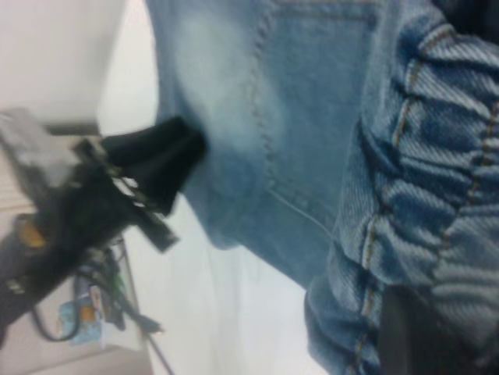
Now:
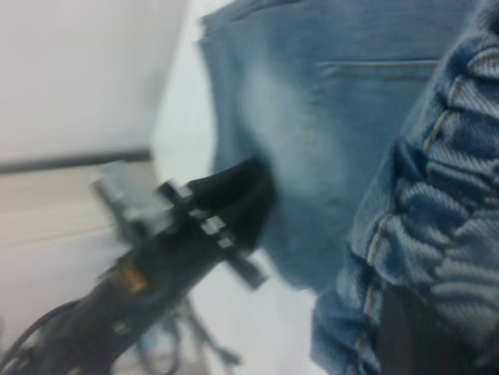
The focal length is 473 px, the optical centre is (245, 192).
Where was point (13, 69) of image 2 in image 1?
out of view
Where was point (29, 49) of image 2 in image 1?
out of view
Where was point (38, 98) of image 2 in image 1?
out of view
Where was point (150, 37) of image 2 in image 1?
out of view
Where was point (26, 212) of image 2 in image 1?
out of view
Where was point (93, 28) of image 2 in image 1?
out of view
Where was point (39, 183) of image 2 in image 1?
out of view
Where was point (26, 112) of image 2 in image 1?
out of view
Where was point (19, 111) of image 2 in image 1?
out of view
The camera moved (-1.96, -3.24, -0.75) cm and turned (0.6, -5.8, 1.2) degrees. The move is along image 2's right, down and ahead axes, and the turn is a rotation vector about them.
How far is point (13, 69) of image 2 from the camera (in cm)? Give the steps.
Same point in image 1: out of view, so can't triangulate
Depth by eye ≈ 69.4 cm
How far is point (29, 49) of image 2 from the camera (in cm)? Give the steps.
Same point in image 1: out of view, so can't triangulate
Depth by eye ≈ 66.4 cm
